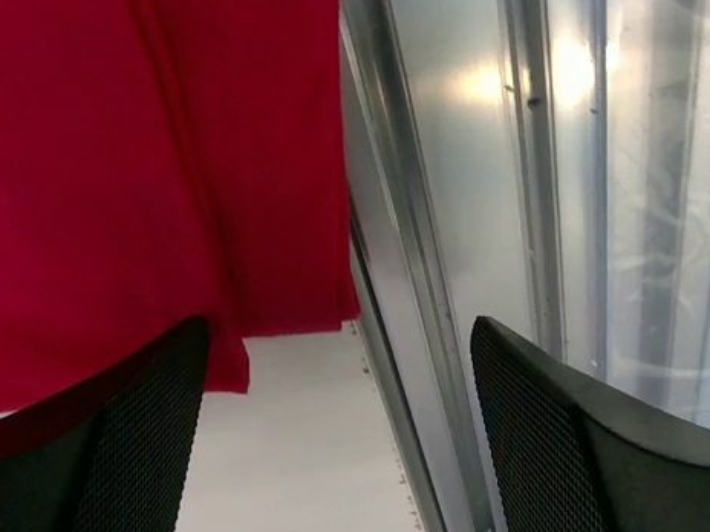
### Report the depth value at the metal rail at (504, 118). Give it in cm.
About 13.2 cm.

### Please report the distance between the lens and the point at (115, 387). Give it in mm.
About 99 mm.

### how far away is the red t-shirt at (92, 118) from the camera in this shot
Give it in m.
About 0.120 m.

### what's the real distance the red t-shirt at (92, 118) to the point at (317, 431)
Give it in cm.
About 12.0 cm.

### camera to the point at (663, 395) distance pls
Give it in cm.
About 18.7 cm.

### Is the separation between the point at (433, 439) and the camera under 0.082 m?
No.

